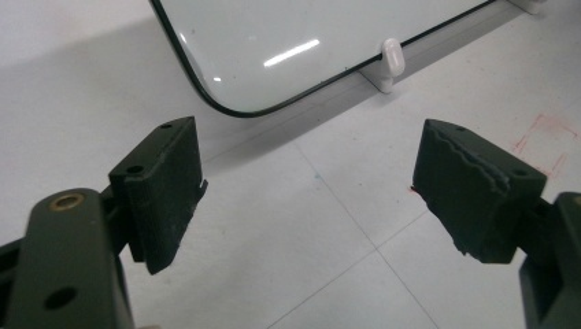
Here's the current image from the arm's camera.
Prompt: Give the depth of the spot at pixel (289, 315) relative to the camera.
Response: About 0.134 m.

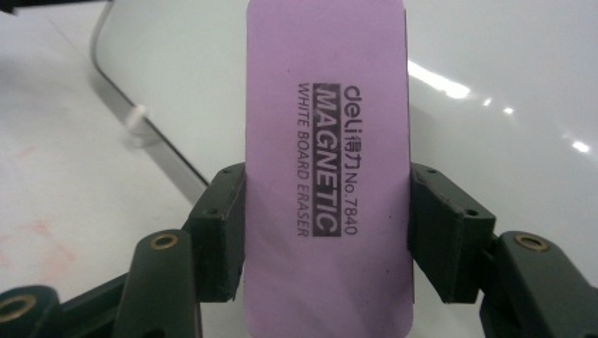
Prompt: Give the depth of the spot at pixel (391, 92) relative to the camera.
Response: About 0.090 m.

